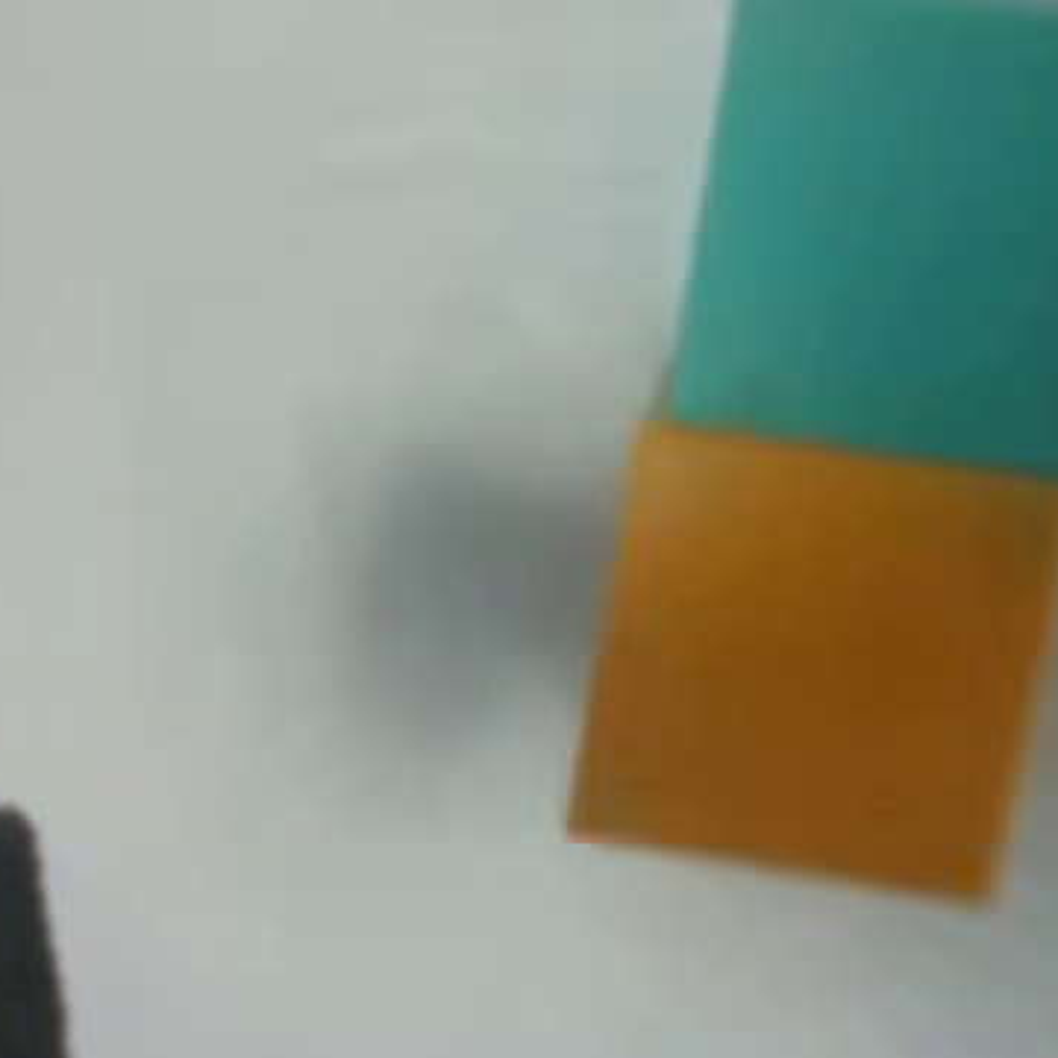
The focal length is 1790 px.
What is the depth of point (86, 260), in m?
0.192
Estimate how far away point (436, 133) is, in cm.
18.9
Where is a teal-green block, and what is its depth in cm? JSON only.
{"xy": [944, 177], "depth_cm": 14.8}
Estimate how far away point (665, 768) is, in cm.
15.6
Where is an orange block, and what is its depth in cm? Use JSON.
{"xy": [827, 627], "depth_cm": 15.3}
